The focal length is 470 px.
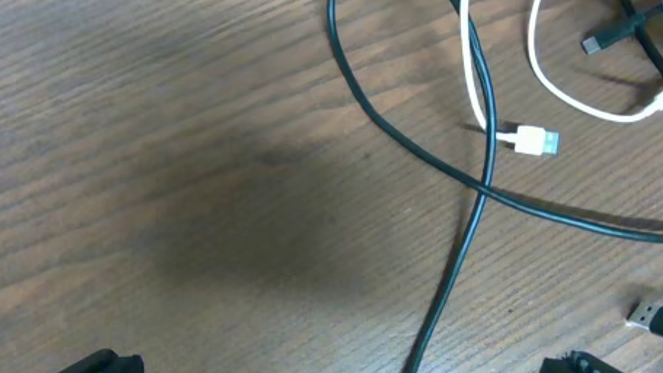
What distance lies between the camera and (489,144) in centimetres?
24.7

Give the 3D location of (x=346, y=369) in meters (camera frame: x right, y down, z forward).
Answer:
(0.007, 0.087, 0.218)

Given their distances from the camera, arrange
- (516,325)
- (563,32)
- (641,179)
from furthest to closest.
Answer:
(563,32), (641,179), (516,325)

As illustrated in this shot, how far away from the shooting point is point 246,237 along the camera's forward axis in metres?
0.237

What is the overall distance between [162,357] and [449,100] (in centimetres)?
19.7

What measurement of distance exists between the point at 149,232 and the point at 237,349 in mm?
73

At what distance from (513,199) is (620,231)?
56 millimetres

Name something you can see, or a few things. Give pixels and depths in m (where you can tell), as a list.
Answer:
- black cable [429, 333]
- white plug [537, 140]: 0.244 m

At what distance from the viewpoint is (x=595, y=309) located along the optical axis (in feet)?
0.744

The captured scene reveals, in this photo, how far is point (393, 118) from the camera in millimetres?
258

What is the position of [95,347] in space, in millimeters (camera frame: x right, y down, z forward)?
(-111, 76, 221)

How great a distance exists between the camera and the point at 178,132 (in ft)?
0.834

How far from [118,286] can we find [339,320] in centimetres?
10.9

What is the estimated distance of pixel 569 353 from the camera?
0.725ft

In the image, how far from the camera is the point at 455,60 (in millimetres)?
268

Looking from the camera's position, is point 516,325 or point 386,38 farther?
point 386,38

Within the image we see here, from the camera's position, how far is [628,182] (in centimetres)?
24.7

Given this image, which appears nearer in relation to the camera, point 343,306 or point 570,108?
point 343,306
